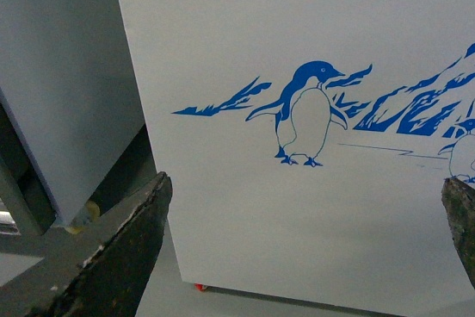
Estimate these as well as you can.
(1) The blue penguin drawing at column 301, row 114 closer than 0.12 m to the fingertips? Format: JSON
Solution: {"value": false}
